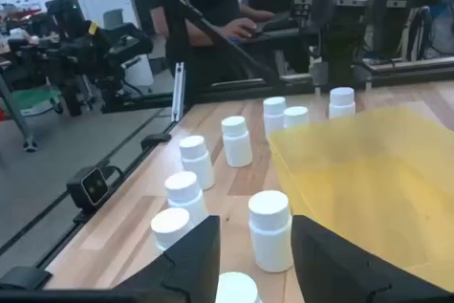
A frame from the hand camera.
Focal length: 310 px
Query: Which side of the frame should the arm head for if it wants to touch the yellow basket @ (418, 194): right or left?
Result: right
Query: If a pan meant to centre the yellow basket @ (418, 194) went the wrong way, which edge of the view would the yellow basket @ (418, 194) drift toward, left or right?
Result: right
